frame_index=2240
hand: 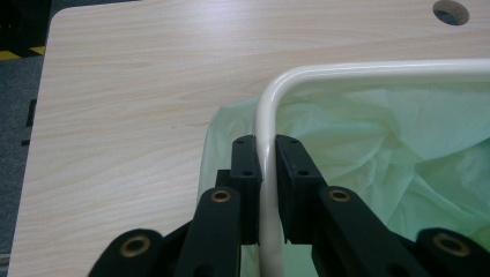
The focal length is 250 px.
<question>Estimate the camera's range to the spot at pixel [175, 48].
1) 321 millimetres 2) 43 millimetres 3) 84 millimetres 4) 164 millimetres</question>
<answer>1) 321 millimetres</answer>
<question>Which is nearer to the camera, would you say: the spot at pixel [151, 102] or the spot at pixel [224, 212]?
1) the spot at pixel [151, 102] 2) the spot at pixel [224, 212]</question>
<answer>2) the spot at pixel [224, 212]</answer>
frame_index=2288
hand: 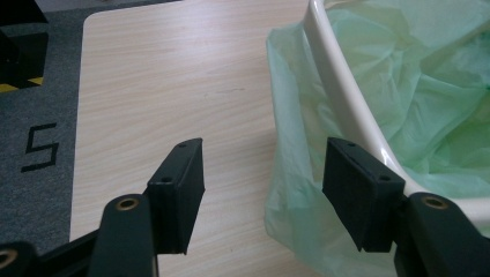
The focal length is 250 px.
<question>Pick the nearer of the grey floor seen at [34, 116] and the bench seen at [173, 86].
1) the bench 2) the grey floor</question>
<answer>1) the bench</answer>
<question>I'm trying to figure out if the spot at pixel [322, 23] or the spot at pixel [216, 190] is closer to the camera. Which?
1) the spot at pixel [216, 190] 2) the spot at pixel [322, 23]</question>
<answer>2) the spot at pixel [322, 23]</answer>
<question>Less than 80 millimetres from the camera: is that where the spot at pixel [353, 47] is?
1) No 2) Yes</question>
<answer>1) No</answer>
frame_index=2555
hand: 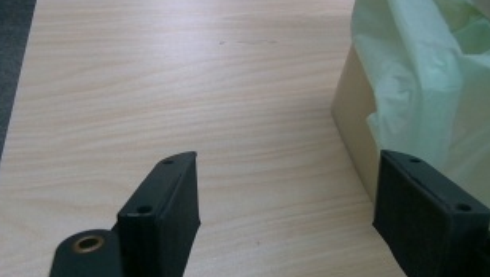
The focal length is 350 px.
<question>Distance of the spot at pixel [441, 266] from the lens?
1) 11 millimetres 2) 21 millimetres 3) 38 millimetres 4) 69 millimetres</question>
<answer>4) 69 millimetres</answer>
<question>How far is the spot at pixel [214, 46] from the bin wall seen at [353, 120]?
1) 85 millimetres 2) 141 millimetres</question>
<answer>2) 141 millimetres</answer>
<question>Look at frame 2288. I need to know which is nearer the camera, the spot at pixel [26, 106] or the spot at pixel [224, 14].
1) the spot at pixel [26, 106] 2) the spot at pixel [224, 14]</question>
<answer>2) the spot at pixel [224, 14]</answer>
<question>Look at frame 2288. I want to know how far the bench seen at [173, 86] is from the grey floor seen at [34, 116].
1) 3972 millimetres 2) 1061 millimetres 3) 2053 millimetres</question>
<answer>2) 1061 millimetres</answer>
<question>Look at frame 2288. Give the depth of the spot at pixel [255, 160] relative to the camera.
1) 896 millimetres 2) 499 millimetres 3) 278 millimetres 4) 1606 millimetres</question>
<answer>3) 278 millimetres</answer>
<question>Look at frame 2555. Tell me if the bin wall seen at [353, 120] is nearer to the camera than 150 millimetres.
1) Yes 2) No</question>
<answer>2) No</answer>
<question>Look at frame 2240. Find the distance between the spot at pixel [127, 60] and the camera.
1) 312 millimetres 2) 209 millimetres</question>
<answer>1) 312 millimetres</answer>
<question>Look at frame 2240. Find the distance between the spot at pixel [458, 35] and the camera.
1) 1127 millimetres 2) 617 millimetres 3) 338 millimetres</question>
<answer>3) 338 millimetres</answer>
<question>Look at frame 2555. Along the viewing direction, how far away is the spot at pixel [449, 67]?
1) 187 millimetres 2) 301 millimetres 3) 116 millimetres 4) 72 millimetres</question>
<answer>3) 116 millimetres</answer>
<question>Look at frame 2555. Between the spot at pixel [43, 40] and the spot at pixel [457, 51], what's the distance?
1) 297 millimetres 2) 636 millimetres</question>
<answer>1) 297 millimetres</answer>
